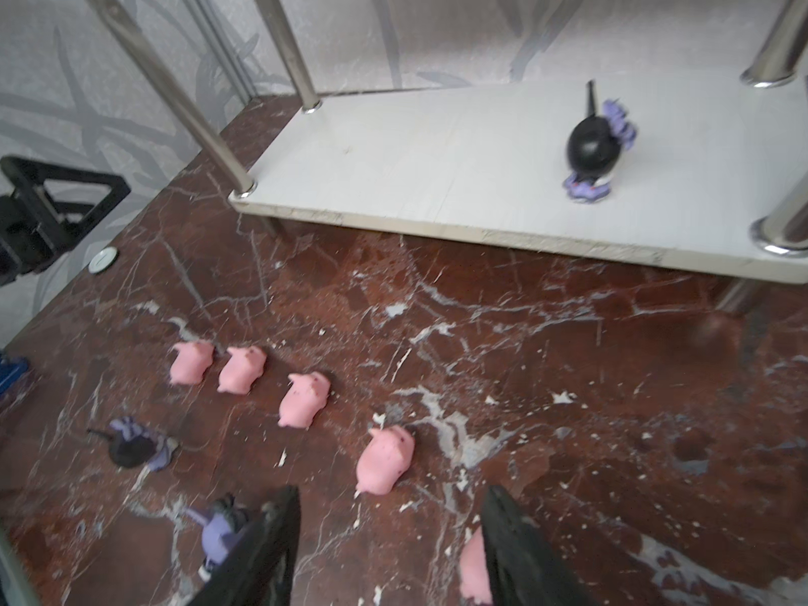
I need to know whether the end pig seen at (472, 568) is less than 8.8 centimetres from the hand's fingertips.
Nope.
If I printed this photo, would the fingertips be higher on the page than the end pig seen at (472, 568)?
Yep.
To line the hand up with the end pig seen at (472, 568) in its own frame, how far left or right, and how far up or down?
Right: 4.8 centimetres / down: 12.4 centimetres.
